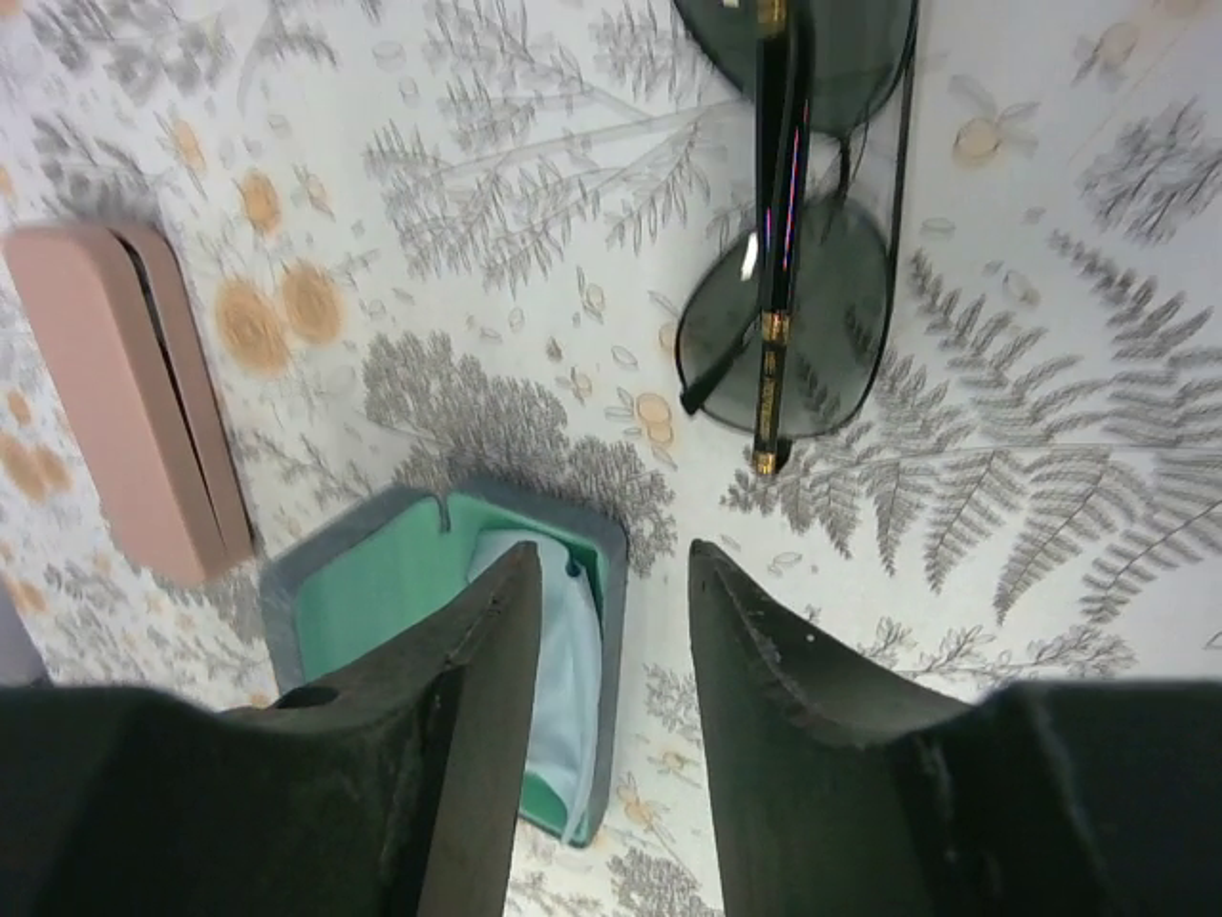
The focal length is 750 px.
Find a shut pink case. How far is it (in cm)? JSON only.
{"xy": [134, 402], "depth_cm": 30.4}
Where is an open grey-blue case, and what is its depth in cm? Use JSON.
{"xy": [308, 612], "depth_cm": 22.0}
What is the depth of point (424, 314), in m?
0.252
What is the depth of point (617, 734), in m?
0.299
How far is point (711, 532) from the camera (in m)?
0.236
